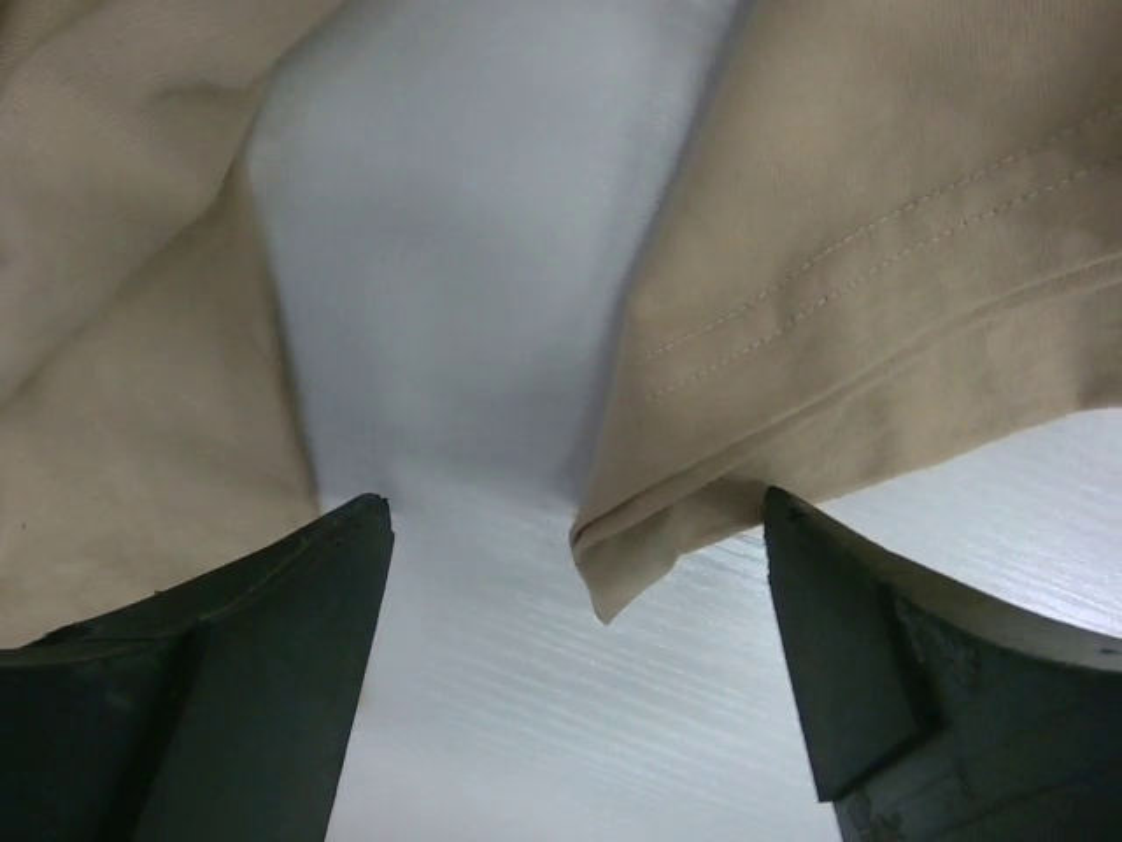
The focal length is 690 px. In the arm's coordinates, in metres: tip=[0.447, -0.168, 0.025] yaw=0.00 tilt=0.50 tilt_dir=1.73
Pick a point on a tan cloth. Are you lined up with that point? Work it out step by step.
Tan cloth: pixel (879, 290)
Going straight down, the gripper lands at: (574, 510)
Offset right in the image ≈ 0.058 m
Offset up in the image ≈ 0.048 m
Image right, in the arm's axes = (cos(yaw), sin(yaw)) = (cos(0.00), sin(0.00)) = (1.000, 0.000)
Image up, in the arm's axes = (-sin(yaw), cos(yaw)) = (0.000, 1.000)
Move = offset right * image right + offset up * image up = 0.058 * (1.000, 0.000) + 0.048 * (0.000, 1.000) = (0.058, 0.048) m
Target = tip + move = (0.447, -0.168) + (0.058, 0.048) = (0.505, -0.120) m
Length of the move = sqrt(0.058^2 + 0.048^2) = 0.075 m
Lined up (within 0.02 m)? 0.075 >= 0.02, so no
